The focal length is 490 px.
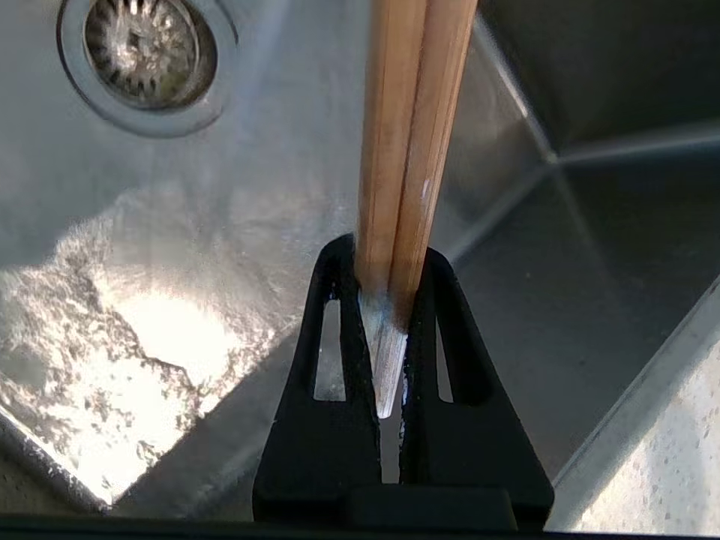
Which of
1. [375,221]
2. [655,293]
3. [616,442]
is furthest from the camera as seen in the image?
[655,293]

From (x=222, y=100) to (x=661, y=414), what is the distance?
0.338 meters

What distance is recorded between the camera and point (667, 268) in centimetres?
29.1

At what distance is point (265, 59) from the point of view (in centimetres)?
37.9

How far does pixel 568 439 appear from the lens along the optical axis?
0.241 m

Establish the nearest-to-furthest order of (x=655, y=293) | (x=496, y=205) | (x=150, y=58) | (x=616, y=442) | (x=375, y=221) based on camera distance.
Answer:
1. (x=375, y=221)
2. (x=616, y=442)
3. (x=655, y=293)
4. (x=150, y=58)
5. (x=496, y=205)

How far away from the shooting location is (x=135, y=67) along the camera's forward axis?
1.107 feet

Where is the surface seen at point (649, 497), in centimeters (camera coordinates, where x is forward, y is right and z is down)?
(22.6, 13.1, 10.3)

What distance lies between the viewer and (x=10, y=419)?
1.015 feet

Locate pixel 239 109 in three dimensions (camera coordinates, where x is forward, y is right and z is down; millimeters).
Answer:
(371, -92, -123)

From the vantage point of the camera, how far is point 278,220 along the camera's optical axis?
0.387 metres

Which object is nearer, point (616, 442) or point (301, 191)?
point (616, 442)

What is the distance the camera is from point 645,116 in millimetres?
373

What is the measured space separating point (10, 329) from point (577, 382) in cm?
34.9

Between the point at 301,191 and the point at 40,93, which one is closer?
the point at 40,93

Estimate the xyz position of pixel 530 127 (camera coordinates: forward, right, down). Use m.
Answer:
(0.451, 0.153, -0.129)

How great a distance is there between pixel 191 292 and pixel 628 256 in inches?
11.80

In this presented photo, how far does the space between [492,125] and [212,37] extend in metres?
0.243

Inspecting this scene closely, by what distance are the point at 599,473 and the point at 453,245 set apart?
230 mm

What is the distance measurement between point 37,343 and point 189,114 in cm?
19.2

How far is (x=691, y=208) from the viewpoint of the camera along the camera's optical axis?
319 millimetres

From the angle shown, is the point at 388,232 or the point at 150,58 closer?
the point at 388,232

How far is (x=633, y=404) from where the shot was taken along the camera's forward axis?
236 millimetres
